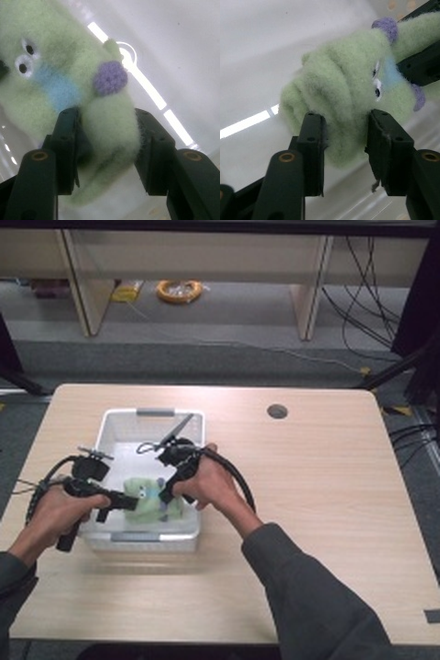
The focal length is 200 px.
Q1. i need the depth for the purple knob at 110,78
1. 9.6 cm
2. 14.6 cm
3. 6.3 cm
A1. 1

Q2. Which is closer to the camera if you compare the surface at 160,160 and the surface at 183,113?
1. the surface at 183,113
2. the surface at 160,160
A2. 2

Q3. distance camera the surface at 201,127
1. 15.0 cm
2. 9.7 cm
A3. 1

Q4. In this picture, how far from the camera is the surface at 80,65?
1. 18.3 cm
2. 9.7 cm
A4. 2

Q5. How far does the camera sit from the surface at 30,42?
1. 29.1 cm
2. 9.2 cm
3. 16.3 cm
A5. 2

